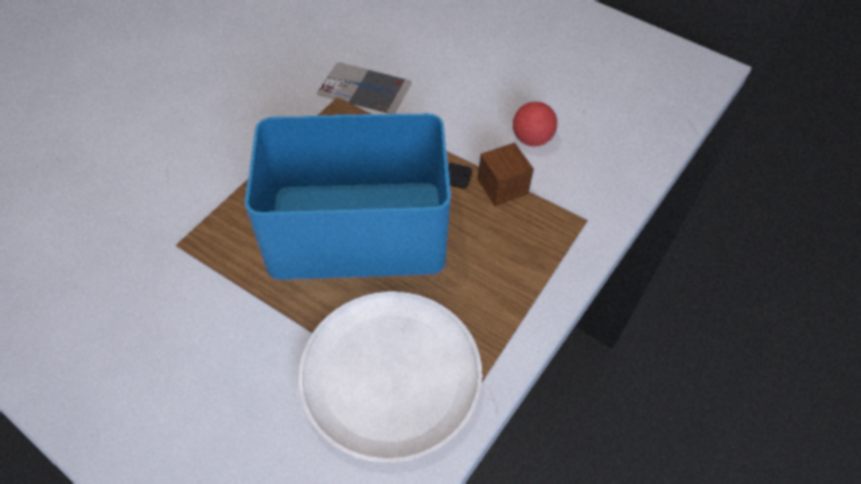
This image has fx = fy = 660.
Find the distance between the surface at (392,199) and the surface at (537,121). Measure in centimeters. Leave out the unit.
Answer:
15.2
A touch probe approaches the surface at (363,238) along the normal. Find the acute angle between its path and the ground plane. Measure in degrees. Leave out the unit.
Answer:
0
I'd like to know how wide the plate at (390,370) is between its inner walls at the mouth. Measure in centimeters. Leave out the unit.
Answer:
12.9
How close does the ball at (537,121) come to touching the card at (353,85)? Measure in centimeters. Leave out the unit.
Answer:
11.8
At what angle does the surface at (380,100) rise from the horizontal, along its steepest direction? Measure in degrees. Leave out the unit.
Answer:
0
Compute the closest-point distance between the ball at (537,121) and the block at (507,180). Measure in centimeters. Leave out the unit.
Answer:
2.5
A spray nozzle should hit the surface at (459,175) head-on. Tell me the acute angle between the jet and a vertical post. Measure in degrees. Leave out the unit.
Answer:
1
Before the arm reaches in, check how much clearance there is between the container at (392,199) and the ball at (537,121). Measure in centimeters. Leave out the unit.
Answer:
9.1
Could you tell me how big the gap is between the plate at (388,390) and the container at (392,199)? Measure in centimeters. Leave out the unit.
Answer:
2.2
